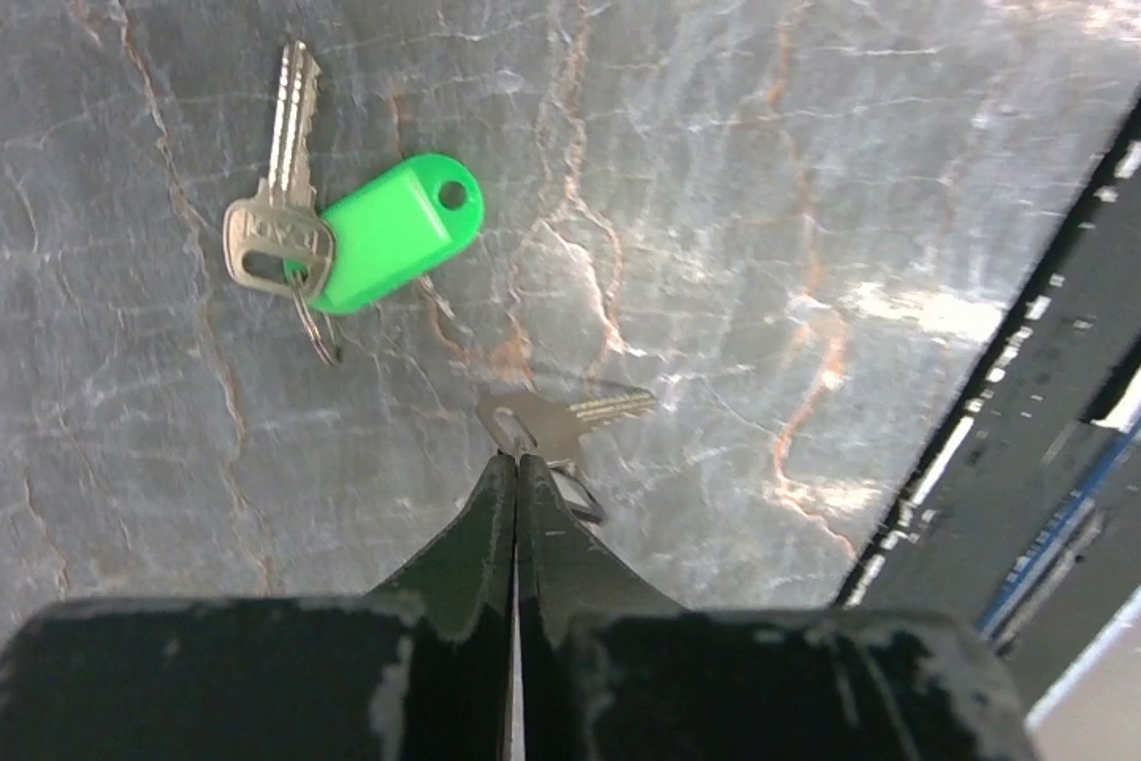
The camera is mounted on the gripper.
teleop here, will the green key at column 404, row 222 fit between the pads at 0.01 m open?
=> No.
